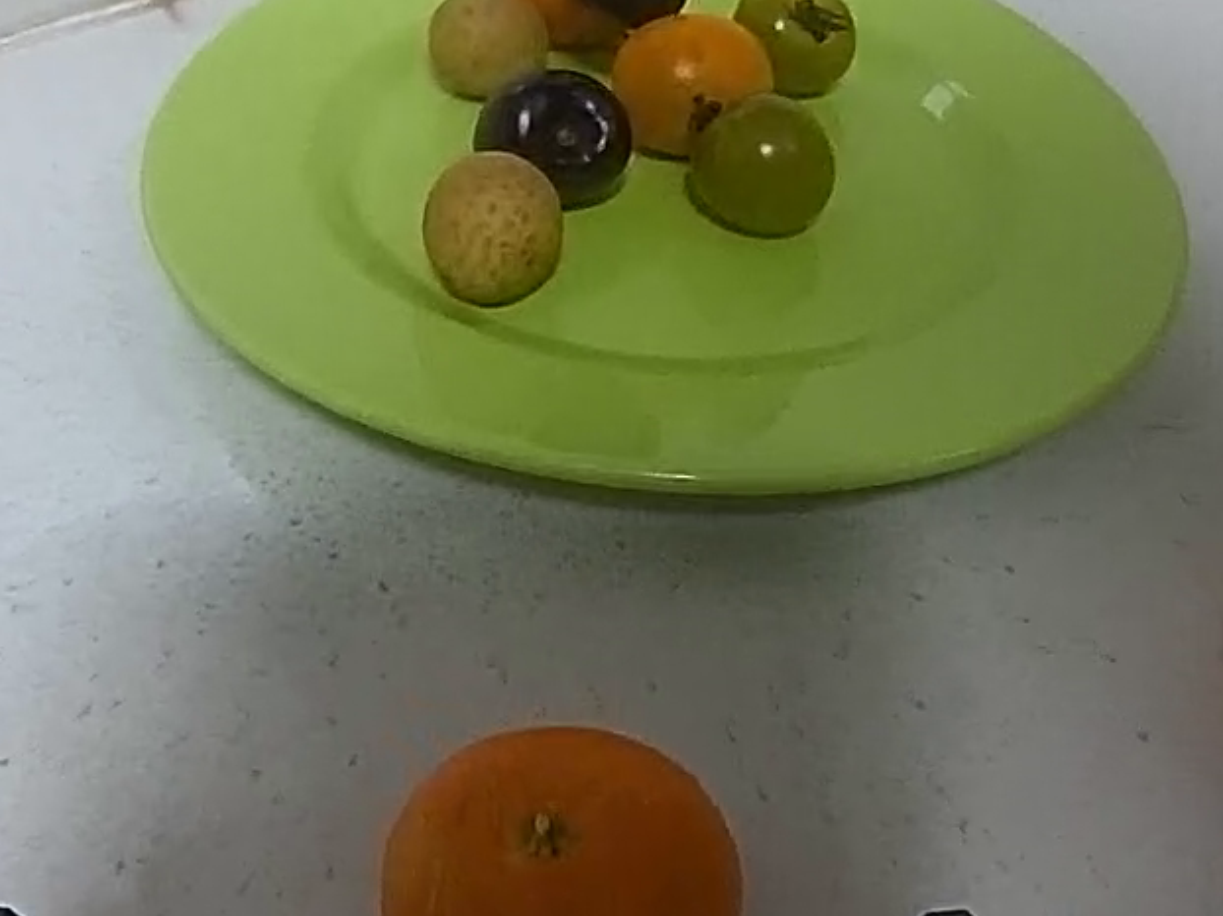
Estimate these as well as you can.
In reality, the larger of the yellow-green fruit located at x=496, y=227 and the large orange located at x=561, y=875 is the large orange.
the depth move for the yellow-green fruit located at x=496, y=227 to reach the large orange located at x=561, y=875, relative to the camera, is closer
If the robot picked up the large orange located at x=561, y=875, it would carry it to the green plate located at x=997, y=254 by moving it to the right in the frame.
The green plate located at x=997, y=254 is placed, relative to the yellow-green fruit located at x=496, y=227, to the right in this shot.
Toward the green plate located at x=997, y=254, the large orange located at x=561, y=875 must move in the image in this vertical direction: up.
